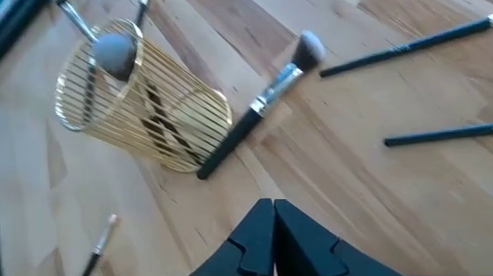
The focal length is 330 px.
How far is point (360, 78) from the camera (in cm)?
22.5
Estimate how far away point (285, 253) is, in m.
0.085
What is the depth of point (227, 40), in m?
0.302
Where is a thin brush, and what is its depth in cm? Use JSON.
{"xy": [98, 249], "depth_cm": 29.7}
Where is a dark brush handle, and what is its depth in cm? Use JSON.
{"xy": [251, 119], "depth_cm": 25.0}
